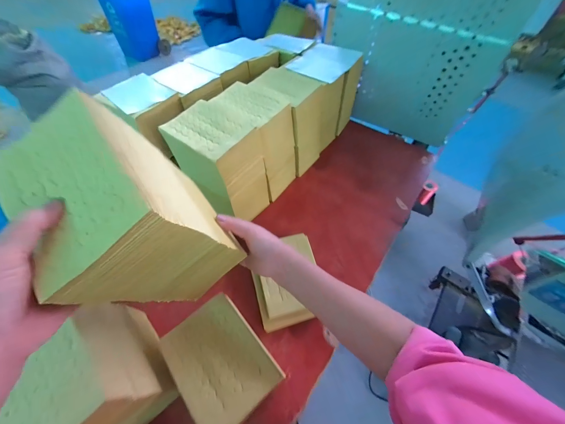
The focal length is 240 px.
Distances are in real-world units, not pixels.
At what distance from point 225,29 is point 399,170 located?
1.026m

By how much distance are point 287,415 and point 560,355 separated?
773 millimetres

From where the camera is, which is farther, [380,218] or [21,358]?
[380,218]

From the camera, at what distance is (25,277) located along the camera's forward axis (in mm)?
195

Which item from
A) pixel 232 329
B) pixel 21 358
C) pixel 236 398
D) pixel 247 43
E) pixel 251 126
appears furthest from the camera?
pixel 247 43

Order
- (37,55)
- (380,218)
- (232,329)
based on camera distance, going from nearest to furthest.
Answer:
(232,329), (380,218), (37,55)

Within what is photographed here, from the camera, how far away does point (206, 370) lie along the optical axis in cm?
34.9

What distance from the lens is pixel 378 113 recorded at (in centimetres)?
88.3

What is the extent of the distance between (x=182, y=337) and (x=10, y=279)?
9.40 inches

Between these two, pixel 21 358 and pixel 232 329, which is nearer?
pixel 21 358

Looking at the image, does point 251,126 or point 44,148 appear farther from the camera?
point 251,126

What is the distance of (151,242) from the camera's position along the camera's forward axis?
0.221 meters

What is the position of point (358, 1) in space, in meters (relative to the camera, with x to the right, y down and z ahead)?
(0.235, -0.647, 0.742)

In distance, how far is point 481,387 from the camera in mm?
226

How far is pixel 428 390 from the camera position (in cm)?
23.9

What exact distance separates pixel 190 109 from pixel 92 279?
1.325ft

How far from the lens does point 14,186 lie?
22.5 centimetres

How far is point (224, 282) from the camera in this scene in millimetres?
511

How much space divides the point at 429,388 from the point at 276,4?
52.38 inches

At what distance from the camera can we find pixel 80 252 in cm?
20.0

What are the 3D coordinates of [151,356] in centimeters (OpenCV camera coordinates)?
(-21.9, 24.1, 40.2)

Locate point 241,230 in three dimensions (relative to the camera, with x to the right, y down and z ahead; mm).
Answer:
(-60, 27, 356)

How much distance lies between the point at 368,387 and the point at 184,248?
0.465 metres
